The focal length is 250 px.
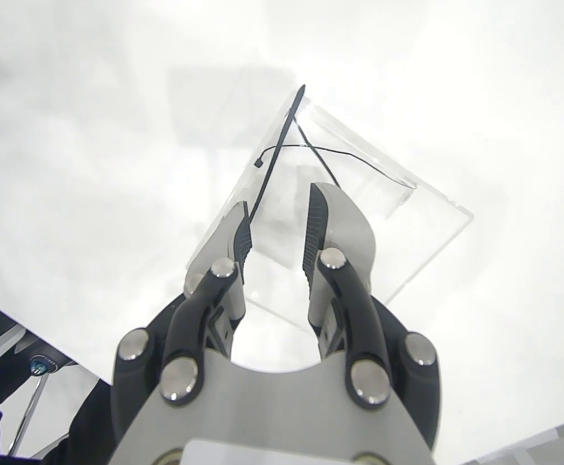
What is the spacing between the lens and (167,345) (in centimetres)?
6.8

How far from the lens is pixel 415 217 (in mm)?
152

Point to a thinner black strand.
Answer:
(343, 153)

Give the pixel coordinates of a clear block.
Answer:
(401,240)

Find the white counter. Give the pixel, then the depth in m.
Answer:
(65, 93), 0.122 m

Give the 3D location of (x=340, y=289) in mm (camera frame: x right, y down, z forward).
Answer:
(18, 17, 80)

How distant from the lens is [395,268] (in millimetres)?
169

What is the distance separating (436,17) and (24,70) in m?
0.207

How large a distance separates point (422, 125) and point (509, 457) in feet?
6.594

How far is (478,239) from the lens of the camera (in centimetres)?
15.9

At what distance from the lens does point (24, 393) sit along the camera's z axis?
124.5 centimetres

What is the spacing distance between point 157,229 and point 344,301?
0.130 m

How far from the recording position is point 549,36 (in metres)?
0.108

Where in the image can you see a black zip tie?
(276,150)

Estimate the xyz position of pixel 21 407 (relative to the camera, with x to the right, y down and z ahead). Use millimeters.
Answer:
(-1253, 823, 1279)

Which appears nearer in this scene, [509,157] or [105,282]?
[509,157]

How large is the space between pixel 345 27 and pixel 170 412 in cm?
15.4

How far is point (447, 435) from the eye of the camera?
245 millimetres

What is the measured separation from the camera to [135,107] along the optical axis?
0.125m

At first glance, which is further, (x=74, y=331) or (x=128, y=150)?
(x=74, y=331)

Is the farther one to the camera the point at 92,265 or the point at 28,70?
the point at 92,265
